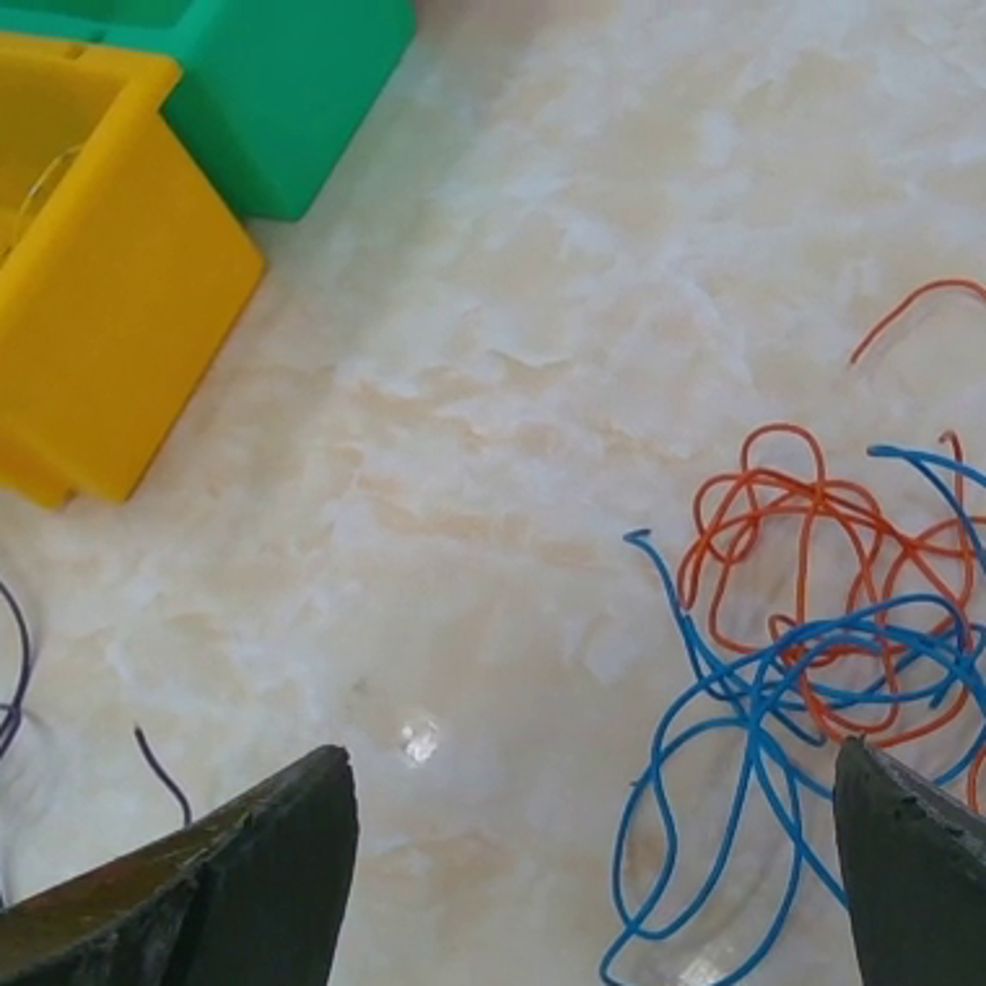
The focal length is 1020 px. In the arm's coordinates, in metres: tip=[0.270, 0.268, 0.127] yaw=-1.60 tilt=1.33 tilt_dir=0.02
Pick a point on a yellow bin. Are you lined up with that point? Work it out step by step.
Yellow bin: pixel (27, 273)
Spot straight below the gripper: (683, 907)
Error right in the image ≈ -0.162 m
Error up in the image ≈ 0.154 m
Image right, in the arm's axes = (cos(yaw), sin(yaw)) = (cos(-1.60), sin(-1.60)) = (-0.029, -1.000)
Image up, in the arm's axes = (-sin(yaw), cos(yaw)) = (1.000, -0.029)
Move = error right × image right + error up × image up = -0.162 × (-0.029, -1.000) + 0.154 × (1.000, -0.029) = (0.159, 0.158) m
Goal = tip + move = (0.270, 0.268) + (0.159, 0.158) = (0.429, 0.426) m
Distance to move = √(0.159² + 0.158²) = 0.224 m
Lined up (within 0.02 m)? 0.224 ≥ 0.02, so no
